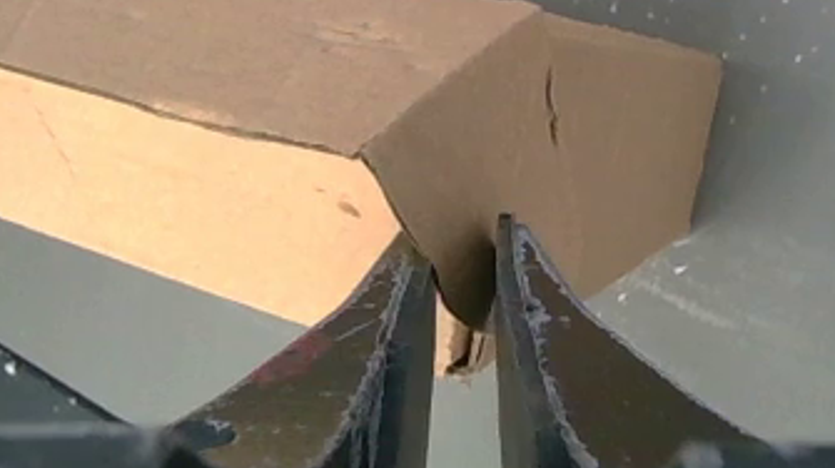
Operator: Looking at this frame, should the TCP go left to align with the box at <233, 125>? Return a boolean.
Robot: true
Operator: how far ahead of the gripper tips is the box at <233, 125> along its axis
Use cm.
Robot: roughly 2.2 cm
